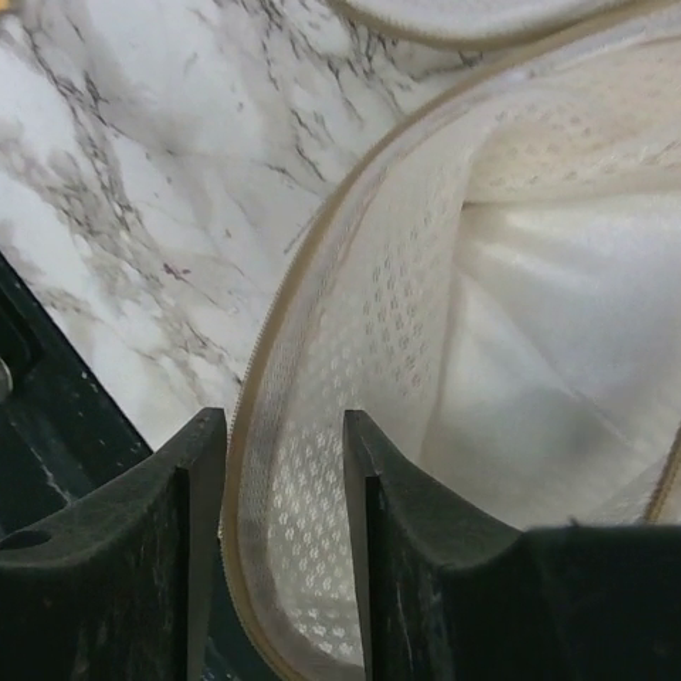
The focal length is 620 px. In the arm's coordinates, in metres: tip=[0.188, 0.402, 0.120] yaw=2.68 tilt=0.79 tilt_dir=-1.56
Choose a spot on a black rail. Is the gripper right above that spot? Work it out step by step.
Black rail: pixel (2, 412)
Where the gripper would land: (296, 410)
Gap right in the picture ≈ -0.224 m
Gap up in the picture ≈ -0.055 m
Picture right, in the arm's axes = (cos(yaw), sin(yaw)) = (cos(2.68), sin(2.68)) = (-0.895, 0.445)
Picture up, in the arm's axes = (-sin(yaw), cos(yaw)) = (-0.445, -0.895)
Move = gap right × picture right + gap up × picture up = -0.224 × (-0.895, 0.445) + (-0.055) × (-0.445, -0.895) = (0.225, -0.050) m
Target = tip + move = (0.188, 0.402) + (0.225, -0.050) = (0.413, 0.352) m
Length of the move = √(0.225² + (-0.050)²) = 0.230 m
Lined up (within 0.02 m)? 0.230 ≥ 0.02, so no
